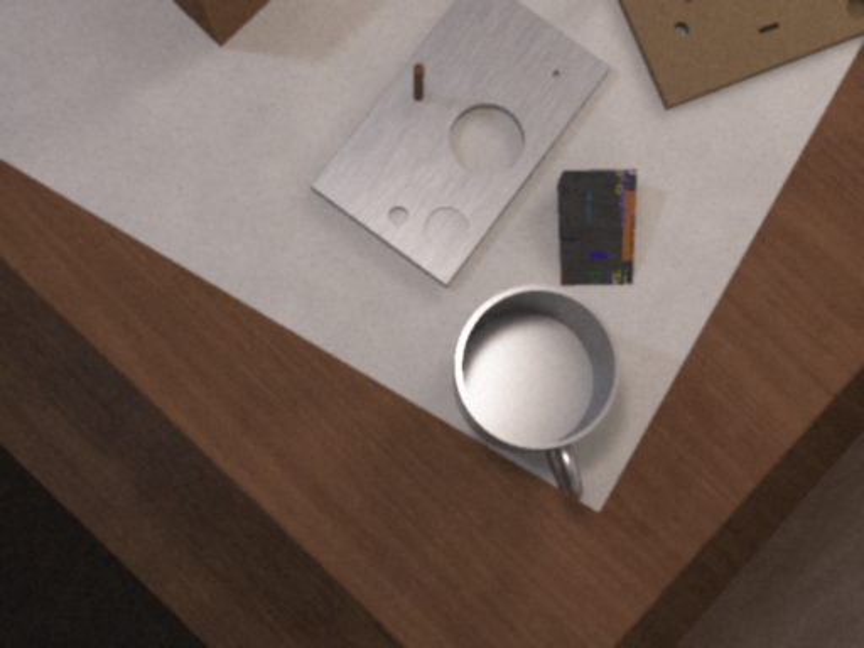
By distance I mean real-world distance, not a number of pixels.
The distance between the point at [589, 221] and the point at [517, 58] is 0.122 meters.
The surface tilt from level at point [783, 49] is 1°.
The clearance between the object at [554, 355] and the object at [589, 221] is 0.020 meters.
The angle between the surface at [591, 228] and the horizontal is 25°.
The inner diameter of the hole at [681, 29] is 0.010 meters.
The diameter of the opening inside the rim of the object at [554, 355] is 0.090 meters.
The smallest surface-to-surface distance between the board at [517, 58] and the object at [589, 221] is 0.017 meters.
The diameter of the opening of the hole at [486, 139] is 0.050 meters.
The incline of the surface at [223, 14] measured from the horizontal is 90°.
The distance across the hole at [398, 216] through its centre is 0.013 meters.
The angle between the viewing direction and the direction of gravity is 8°.
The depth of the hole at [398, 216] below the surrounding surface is 0.007 meters.
